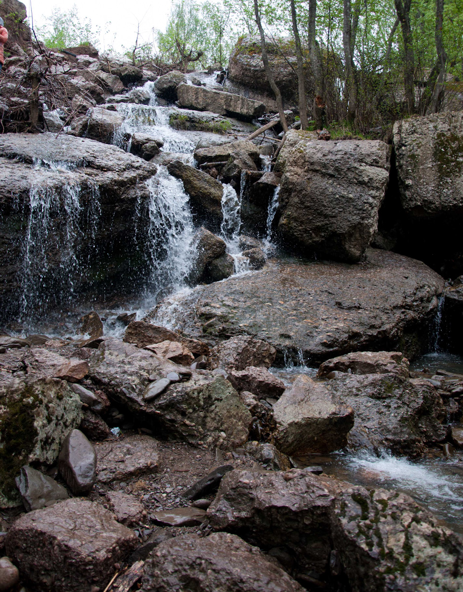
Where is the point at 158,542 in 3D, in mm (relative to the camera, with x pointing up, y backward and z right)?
(-1221, -1877, -363)

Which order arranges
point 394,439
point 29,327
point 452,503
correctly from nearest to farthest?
point 452,503 → point 394,439 → point 29,327

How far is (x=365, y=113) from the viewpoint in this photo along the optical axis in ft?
32.9

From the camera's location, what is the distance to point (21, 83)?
7.89m

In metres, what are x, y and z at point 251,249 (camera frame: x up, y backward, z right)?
(0.98, -7.97, 0.43)

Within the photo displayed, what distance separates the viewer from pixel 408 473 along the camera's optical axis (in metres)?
2.98

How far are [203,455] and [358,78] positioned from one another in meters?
10.7

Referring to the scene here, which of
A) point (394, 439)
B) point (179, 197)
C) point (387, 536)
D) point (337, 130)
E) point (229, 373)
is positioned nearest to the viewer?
point (387, 536)

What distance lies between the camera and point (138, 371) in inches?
127

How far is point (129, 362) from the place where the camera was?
132 inches

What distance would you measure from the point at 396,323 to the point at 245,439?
12.5 feet

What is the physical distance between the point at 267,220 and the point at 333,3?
735cm

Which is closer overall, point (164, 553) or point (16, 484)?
point (164, 553)

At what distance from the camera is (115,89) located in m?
16.0

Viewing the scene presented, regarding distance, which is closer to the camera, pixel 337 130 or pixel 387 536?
pixel 387 536

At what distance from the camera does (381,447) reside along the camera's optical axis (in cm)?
326

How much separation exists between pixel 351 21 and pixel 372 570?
12.7 metres

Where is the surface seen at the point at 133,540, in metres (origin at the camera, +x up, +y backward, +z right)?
(-1.18, -1.82, -0.47)

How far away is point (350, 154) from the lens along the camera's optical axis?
299 inches

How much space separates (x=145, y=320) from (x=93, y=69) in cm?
1534

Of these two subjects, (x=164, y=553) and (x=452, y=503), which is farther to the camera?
(x=452, y=503)

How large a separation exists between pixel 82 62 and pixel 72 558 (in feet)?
64.9

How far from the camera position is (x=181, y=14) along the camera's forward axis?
2894 cm
